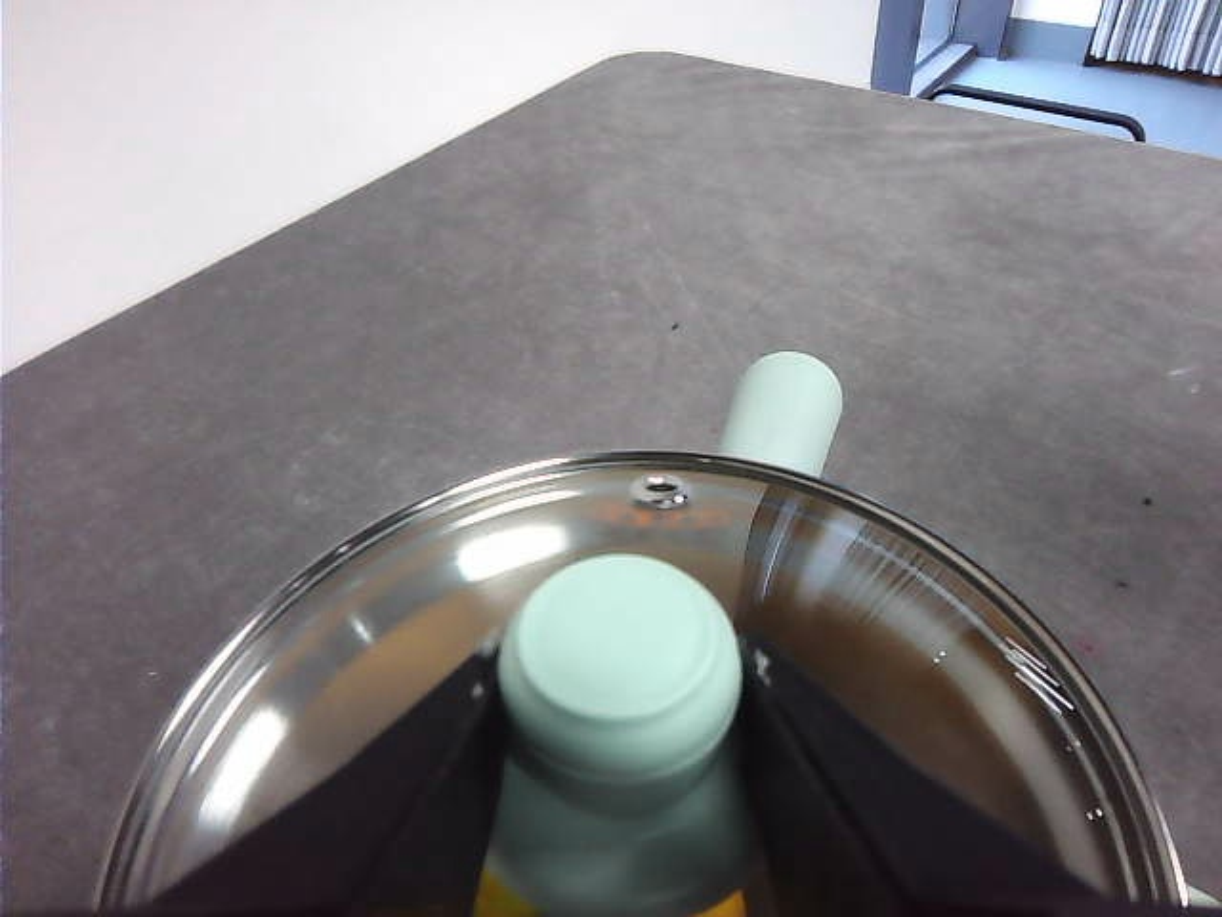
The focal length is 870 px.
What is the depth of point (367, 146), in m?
0.628
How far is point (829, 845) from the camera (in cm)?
8.2
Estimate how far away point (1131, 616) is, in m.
0.331
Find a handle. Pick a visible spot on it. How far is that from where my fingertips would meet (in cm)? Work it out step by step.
Where the fingertips would meet: pixel (632, 668), depth ≈ 12.3 cm
Handle: pixel (787, 402), depth ≈ 23.5 cm
Forward = object depth - fingertip depth = 23.5 - 12.3 = 11.2 cm
Right of the fingertips ≈ 4.3 cm
Down from the fingertips ≈ -4.5 cm
Distance = √(forward² + right² + down²) = √(11.2² + 4.3² + (-4.5)²) = 12.8 cm
